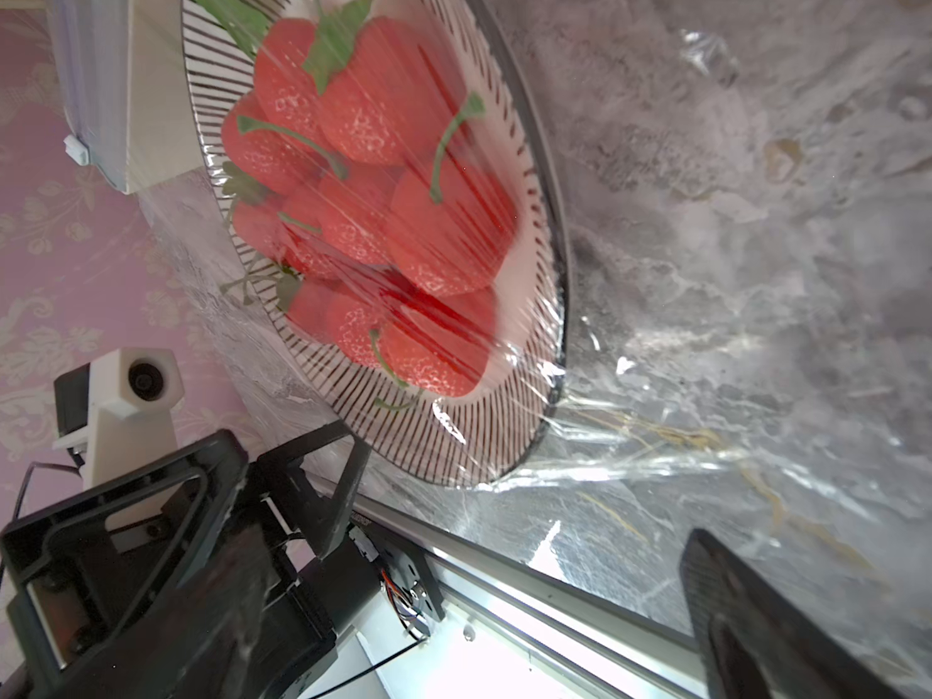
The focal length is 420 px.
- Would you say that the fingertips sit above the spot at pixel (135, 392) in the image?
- No.
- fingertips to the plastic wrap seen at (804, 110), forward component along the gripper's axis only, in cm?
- That'd be 3.2 centimeters.
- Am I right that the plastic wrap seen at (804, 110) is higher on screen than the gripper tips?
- Yes.
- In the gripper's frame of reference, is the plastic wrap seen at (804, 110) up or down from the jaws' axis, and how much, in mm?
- The gripper's vertical error to the plastic wrap seen at (804, 110), expressed in its own frame, is 84 millimeters up.
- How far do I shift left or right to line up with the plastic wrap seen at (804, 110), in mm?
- For the plastic wrap seen at (804, 110): 67 millimeters right.
